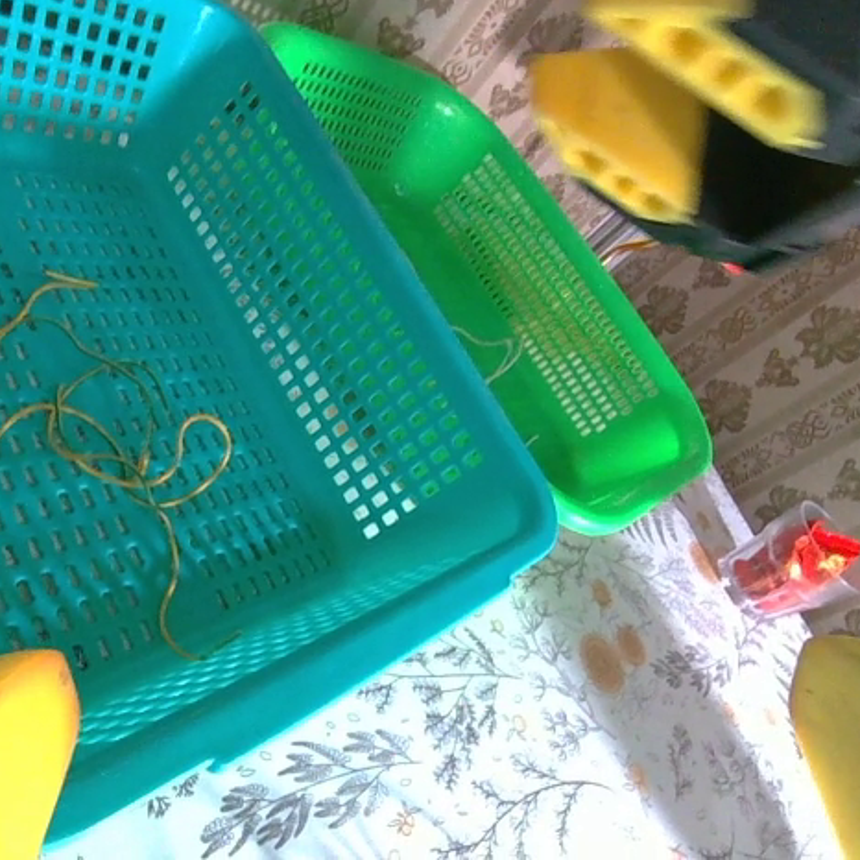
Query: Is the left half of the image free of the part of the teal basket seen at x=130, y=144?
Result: No
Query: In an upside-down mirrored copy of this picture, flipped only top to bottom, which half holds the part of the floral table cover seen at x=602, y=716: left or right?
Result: Right
